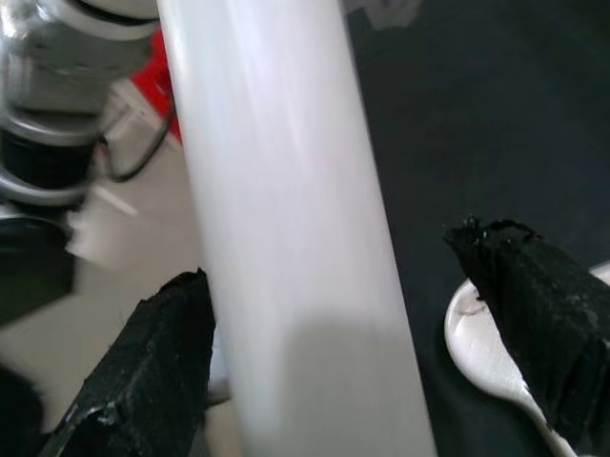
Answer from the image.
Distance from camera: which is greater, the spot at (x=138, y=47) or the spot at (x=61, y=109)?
the spot at (x=61, y=109)
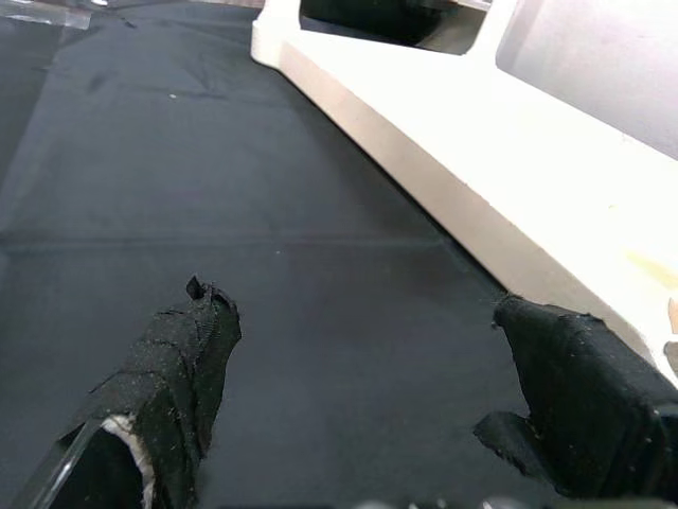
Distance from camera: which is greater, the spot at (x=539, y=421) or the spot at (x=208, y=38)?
the spot at (x=208, y=38)
